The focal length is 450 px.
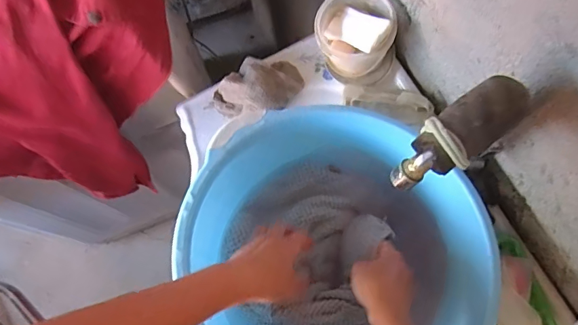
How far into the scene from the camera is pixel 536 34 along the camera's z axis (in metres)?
0.42

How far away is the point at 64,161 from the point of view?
721 mm

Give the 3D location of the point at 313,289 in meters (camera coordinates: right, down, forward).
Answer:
(0.034, 0.169, 0.587)

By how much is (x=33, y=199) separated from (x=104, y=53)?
963mm

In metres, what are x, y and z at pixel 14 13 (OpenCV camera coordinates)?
(-0.328, -0.179, 0.572)

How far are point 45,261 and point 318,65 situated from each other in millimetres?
1220

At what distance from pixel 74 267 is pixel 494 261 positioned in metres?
1.38

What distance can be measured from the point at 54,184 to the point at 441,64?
3.944ft

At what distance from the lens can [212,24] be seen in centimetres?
165.7

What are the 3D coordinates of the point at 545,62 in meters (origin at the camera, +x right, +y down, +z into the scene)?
(0.255, -0.099, 0.428)

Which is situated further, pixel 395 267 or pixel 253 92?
pixel 253 92

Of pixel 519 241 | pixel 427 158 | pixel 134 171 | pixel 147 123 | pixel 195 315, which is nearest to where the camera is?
pixel 427 158

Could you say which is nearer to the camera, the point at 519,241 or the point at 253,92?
the point at 519,241

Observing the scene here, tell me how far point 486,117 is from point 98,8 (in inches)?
18.71

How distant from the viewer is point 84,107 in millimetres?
639

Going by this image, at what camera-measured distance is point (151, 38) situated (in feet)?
2.03

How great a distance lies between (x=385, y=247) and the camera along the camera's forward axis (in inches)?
21.60

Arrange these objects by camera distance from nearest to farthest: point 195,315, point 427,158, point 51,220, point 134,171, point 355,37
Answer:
point 427,158 < point 195,315 < point 355,37 < point 134,171 < point 51,220

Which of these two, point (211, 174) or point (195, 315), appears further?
point (211, 174)

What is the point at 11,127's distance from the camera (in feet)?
2.04

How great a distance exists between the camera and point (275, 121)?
22.53 inches

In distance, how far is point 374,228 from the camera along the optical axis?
23.13 inches

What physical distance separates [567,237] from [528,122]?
0.515 ft
